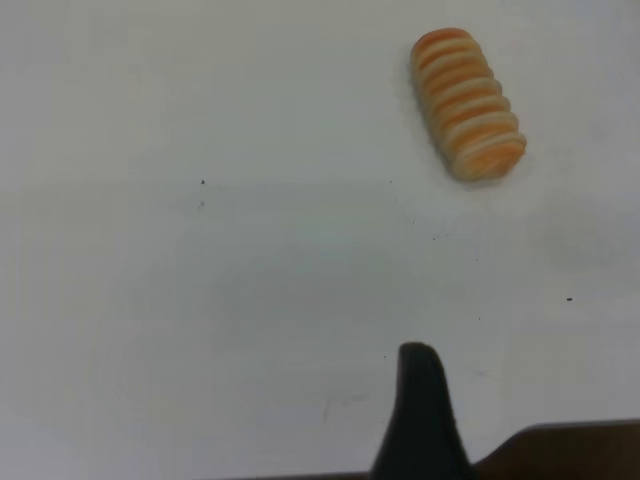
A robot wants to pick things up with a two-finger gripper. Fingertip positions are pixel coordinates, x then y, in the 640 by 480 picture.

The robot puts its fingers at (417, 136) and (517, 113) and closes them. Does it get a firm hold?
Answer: Yes

